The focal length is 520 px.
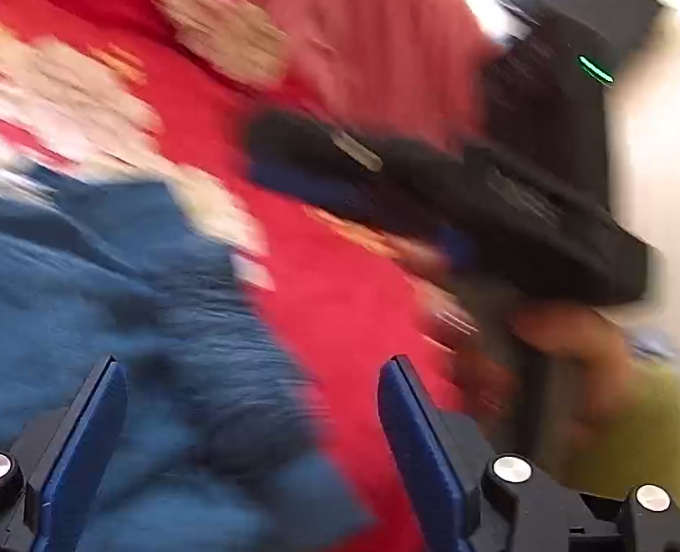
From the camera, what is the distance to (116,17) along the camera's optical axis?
47.4cm

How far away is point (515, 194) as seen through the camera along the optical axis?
0.145m

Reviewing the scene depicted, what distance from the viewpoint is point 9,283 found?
6.24 inches

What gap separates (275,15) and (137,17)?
0.204 meters

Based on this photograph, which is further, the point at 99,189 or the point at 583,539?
the point at 99,189

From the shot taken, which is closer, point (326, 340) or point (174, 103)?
point (326, 340)

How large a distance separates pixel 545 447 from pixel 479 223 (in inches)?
4.01

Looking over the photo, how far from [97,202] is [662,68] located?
225.3cm

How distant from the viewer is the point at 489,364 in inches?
7.58

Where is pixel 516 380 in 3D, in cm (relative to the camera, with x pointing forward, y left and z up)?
(18.8, -6.9, -4.0)

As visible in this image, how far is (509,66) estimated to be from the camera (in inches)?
8.33

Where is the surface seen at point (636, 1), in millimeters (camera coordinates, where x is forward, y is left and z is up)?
(1716, -1342, 1118)

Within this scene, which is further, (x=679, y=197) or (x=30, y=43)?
(x=679, y=197)

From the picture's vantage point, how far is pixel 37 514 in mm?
64

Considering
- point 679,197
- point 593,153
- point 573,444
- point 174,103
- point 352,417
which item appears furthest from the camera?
point 679,197

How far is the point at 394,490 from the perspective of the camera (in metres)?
0.266

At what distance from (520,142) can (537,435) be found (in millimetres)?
117

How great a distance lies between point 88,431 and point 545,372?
161 millimetres

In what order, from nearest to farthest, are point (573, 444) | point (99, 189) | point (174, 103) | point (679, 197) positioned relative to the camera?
point (573, 444), point (99, 189), point (174, 103), point (679, 197)

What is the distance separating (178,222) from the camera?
0.913 ft

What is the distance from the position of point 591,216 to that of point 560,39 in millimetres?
71

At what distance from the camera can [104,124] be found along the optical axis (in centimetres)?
34.4

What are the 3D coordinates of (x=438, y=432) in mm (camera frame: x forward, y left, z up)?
(94, -19, -30)
